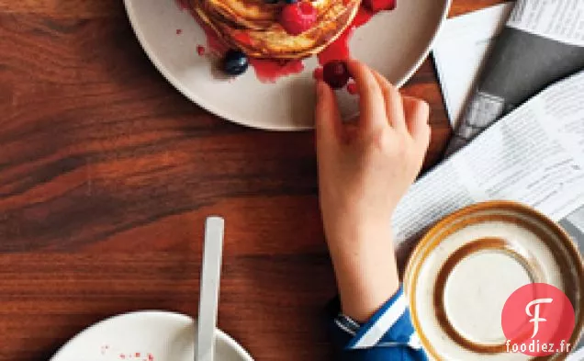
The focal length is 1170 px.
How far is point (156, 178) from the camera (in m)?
1.053
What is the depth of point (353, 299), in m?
1.035
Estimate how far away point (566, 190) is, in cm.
108.7
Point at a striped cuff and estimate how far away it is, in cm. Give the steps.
Location: (382, 327)
Endpoints: (343, 332), (410, 321)
Size in pixels = sqrt((410 - 343)**2 + (332 - 321)**2) = 68 px
Actual size ~ 6.0 cm
Depth = focal length * actual size / size in pixels = 1170 * 6.0 / 68 = 103.2 cm
